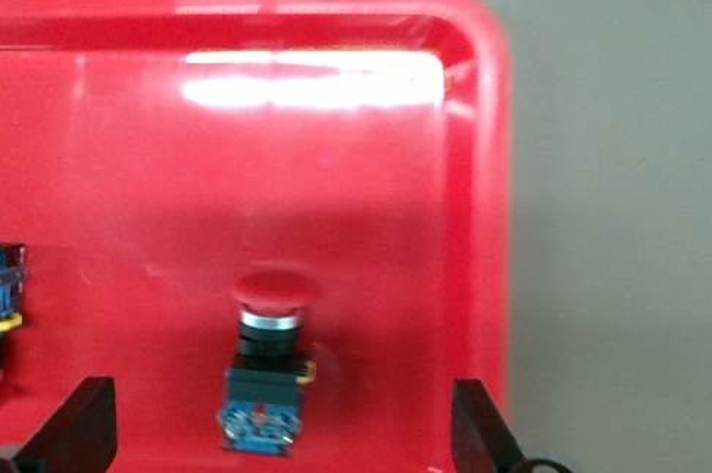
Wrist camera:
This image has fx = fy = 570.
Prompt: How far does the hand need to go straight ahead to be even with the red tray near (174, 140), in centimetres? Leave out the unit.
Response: 12.3

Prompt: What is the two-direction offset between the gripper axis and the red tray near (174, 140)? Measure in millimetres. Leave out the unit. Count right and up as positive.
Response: (-62, 69)

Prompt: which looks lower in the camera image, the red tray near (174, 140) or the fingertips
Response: the fingertips

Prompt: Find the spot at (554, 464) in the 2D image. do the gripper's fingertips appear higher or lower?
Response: higher

